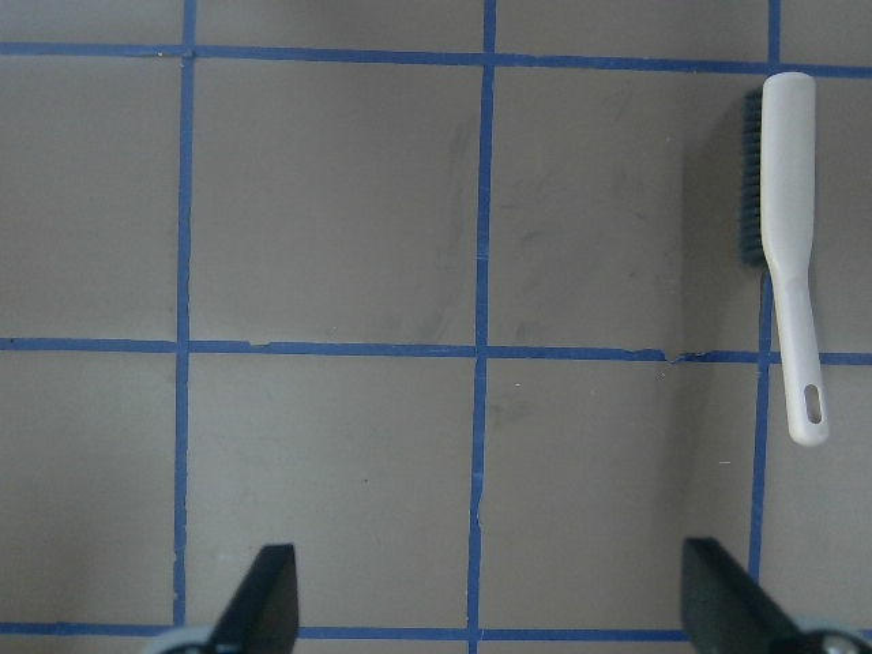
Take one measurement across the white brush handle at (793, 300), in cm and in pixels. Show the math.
Actual size ~ 26.8 cm
Edge pixels: (784, 74), (799, 443)
Size in pixels = sqrt((799 - 784)**2 + (443 - 74)**2) = 369 px
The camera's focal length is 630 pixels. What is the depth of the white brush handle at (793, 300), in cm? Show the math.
Depth = focal length * actual size / size in pixels = 630 * 26.8 / 369 = 45.8 cm
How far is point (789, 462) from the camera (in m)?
0.53
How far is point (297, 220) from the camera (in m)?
0.51
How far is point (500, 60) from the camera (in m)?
0.51
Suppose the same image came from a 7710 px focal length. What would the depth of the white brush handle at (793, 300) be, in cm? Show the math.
Depth = focal length * actual size / size in pixels = 7710 * 26.8 / 369 = 560.0 cm
